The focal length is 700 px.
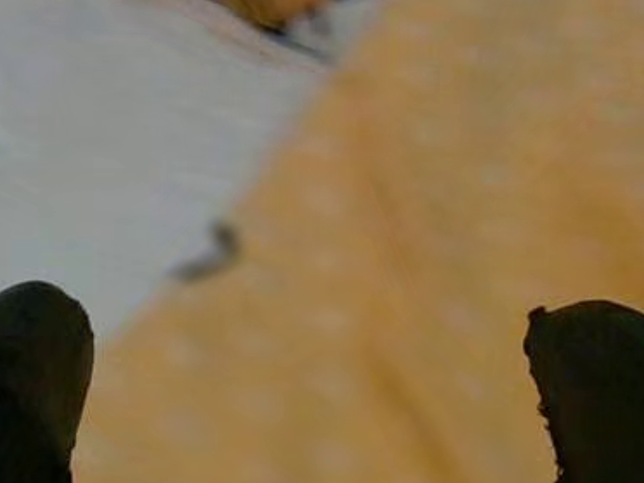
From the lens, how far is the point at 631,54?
290 mm

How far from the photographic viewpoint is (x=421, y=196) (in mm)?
267

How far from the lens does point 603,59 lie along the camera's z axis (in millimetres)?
290

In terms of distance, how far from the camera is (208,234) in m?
0.272

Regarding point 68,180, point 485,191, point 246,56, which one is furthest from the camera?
point 246,56

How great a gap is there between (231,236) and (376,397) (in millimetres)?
89

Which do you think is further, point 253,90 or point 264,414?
point 253,90

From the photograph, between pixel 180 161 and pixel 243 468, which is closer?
pixel 243 468

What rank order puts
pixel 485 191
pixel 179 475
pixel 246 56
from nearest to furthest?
pixel 179 475
pixel 485 191
pixel 246 56

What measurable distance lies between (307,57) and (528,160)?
0.173 meters

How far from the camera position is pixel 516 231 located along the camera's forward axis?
246 millimetres

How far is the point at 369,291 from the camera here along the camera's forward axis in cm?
24.5

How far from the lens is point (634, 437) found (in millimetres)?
81

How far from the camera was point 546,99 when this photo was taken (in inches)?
11.11

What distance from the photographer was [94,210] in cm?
31.0

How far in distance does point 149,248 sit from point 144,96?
0.401ft

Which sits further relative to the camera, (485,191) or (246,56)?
(246,56)

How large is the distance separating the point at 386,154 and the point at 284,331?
0.087 meters

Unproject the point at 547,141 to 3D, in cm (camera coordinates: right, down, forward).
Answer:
(8.2, -3.7, 26.9)

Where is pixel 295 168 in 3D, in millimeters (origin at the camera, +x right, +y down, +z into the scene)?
(-12, -29, 291)

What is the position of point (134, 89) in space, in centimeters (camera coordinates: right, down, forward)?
(-10.3, -8.3, 38.3)

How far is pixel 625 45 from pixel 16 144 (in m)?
0.281

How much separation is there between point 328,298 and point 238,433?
2.29 inches
